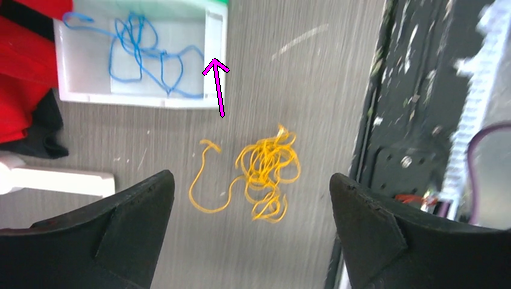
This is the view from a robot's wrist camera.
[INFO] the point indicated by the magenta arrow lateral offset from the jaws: 2 inches to the left
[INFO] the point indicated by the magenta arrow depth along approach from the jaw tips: 8 inches
